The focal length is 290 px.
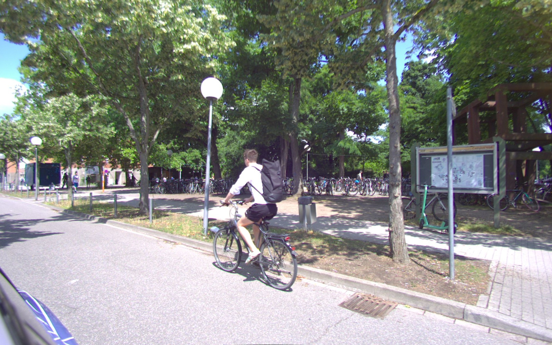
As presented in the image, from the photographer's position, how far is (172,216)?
1075 centimetres

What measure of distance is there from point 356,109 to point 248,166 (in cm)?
2773

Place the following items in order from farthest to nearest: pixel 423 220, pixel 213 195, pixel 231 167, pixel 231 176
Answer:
pixel 231 176, pixel 231 167, pixel 213 195, pixel 423 220

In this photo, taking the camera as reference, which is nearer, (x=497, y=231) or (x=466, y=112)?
(x=497, y=231)

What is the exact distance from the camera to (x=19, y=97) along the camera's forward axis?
30618mm

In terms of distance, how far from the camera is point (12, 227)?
9.29 metres

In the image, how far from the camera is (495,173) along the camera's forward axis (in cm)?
710

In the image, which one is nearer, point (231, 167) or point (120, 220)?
point (120, 220)

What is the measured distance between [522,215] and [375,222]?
16.6 ft

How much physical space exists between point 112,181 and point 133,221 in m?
50.5

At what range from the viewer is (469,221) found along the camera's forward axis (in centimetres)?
807

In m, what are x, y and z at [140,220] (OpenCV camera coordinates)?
(-4.38, 1.60, 9.59)

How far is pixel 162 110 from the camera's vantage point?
1248 centimetres

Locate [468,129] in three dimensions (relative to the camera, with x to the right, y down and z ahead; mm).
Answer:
(9150, -1888, 13337)

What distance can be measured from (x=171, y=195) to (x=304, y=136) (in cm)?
1273

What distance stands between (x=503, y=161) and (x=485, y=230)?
5.52 ft

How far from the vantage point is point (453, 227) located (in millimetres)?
6553

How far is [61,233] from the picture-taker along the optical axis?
8213 millimetres

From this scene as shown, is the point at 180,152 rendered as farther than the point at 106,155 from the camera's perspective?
Yes

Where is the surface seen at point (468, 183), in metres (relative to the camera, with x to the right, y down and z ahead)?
(5.13, 0.30, 7.49)

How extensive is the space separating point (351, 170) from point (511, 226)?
37.5 m

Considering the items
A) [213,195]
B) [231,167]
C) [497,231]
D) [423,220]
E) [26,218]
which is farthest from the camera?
[231,167]

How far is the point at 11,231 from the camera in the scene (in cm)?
846
